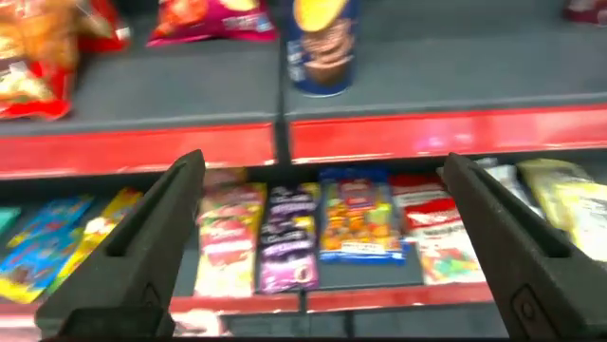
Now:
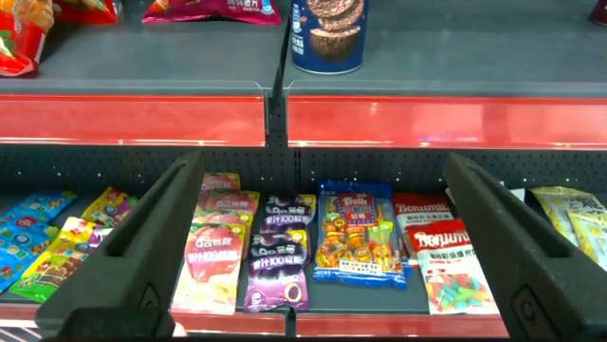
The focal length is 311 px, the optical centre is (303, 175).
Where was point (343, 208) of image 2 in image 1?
[344, 194]
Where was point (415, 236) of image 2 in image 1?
[411, 215]
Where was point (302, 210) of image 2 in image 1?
[304, 198]
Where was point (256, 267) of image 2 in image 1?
[268, 253]
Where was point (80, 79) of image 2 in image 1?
[110, 115]
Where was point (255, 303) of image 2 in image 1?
[270, 285]
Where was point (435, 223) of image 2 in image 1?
[429, 202]
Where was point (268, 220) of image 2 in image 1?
[275, 210]
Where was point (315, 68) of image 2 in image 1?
[312, 92]
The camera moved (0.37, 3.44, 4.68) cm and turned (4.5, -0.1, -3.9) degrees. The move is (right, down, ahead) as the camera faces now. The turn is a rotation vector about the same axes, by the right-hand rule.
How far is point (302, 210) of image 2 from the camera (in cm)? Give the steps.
In image 1: (304, 198)
Lens distortion: small
Corrected for the turn = (304, 198) rotated by (-4.5, 0.1, 3.9) degrees = (302, 223)
Shift in y = 223 - 210 = 13 px
Pixels from centre = 223 - 175 = 48 px
Depth = (focal length × move down - pixels from centre × move ahead) / shift = (311 × 3.44 - 48 × 4.68) / 13 = (1069.84 - 224.64) / 13 = 845.2 / 13 = 65.0 cm
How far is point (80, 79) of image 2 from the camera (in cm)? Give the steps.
In image 1: (110, 115)
Lens distortion: small
Corrected for the turn = (110, 115) rotated by (-4.5, 0.1, 3.9) degrees = (117, 127)
Shift in y = 127 - 79 = 48 px
Pixels from centre = 127 - 175 = -48 px
Depth = (focal length × move down - pixels from centre × move ahead) / shift = (311 × 3.44 - (-48) × 4.68) / 48 = (1069.84 - (-224.64)) / 48 = 1294.48 / 48 = 27.0 cm
